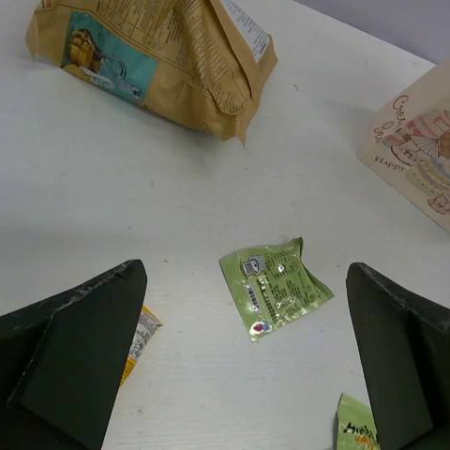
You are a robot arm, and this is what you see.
how far left or right do the fingers have to go to be in line with the green packet at pixel (276, 286)
A) left by 1.0 in
B) right by 1.0 in
-> B
How far forward along the tool axis does the green packet at pixel (276, 286) sit relative to the gripper's fingertips?
A) 4.7 in
B) 8.7 in
C) 2.6 in
-> A
